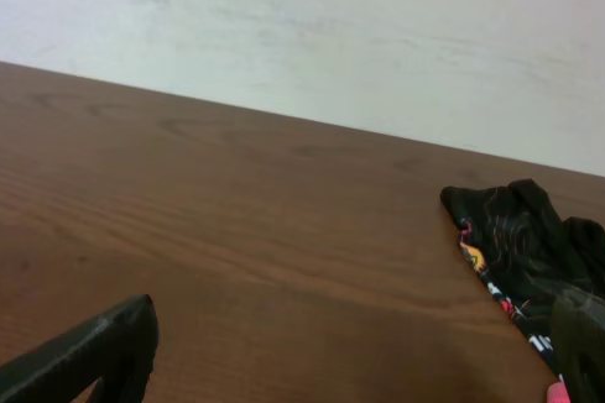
(1) With 10 cm more along my pointing direction, would I still be short of the fabric near (536, 255)?
Options: Yes | No
Solution: Yes
(2) How far apart sideways are the gripper tips and the fabric near (536, 255), and in what direction?
Options: 18.7 cm to the right | 18.7 cm to the left
Solution: 18.7 cm to the right
